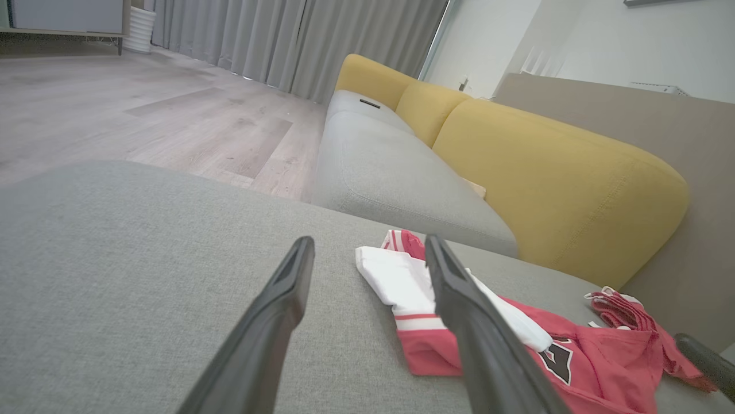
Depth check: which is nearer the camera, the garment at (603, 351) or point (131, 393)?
point (131, 393)

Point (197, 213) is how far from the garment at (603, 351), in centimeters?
roughly 50.9 centimeters

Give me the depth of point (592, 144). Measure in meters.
roughly 0.754 meters

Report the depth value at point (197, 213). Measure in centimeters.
roughly 32.3 centimeters

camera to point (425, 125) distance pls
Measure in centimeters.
roughly 185.9 centimeters

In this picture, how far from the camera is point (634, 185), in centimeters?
roughly 64.3 centimeters

